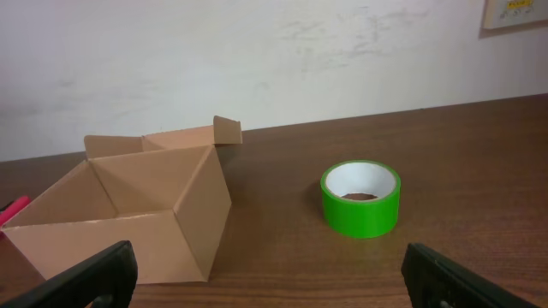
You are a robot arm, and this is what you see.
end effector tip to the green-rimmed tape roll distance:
230 mm
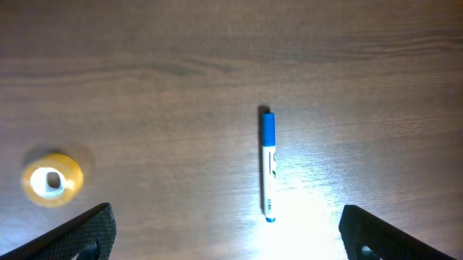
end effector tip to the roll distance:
271 mm
